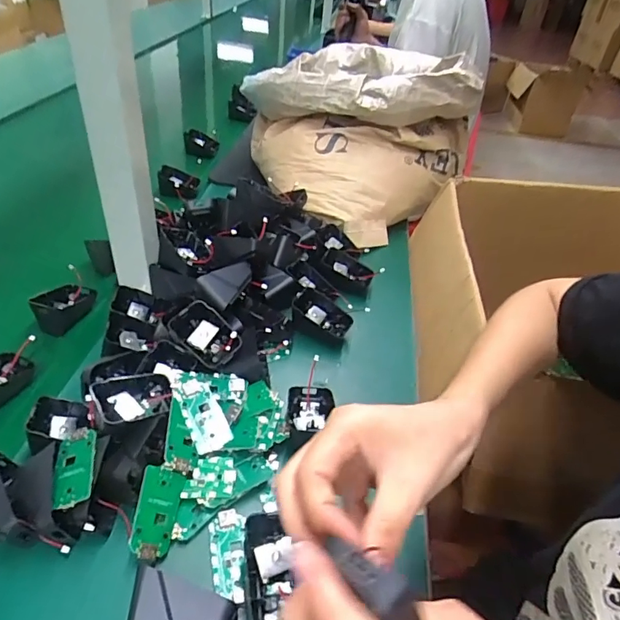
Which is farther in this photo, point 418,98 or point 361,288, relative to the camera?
point 418,98

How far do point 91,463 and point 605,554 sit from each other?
0.336 meters

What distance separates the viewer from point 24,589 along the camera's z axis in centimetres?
32.7

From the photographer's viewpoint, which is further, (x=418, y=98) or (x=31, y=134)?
(x=31, y=134)

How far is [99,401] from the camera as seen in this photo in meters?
0.377

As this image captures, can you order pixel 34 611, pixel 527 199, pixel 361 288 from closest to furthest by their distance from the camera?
pixel 34 611 < pixel 361 288 < pixel 527 199

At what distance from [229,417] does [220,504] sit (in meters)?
0.071

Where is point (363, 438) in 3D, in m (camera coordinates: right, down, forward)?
(0.028, 0.066, 0.241)

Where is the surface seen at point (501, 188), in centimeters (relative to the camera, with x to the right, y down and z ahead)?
(27.9, -17.7, 68.0)

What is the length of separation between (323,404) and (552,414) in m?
0.228

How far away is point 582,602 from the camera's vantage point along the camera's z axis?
250 mm

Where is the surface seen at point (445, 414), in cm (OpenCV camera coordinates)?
(7.7, 5.9, 26.6)

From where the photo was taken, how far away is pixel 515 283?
2.375ft

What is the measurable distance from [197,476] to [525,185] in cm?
59.1

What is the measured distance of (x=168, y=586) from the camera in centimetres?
29.4

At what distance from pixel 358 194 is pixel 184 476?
48.7 centimetres

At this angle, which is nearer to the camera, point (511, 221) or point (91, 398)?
point (91, 398)

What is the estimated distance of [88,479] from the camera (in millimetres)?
341

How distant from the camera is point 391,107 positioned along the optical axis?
695 millimetres

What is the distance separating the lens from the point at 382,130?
0.721 meters

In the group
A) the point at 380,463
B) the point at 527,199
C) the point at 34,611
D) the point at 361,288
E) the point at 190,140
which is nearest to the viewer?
the point at 380,463

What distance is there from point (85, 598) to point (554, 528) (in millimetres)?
440

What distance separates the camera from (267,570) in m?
0.328
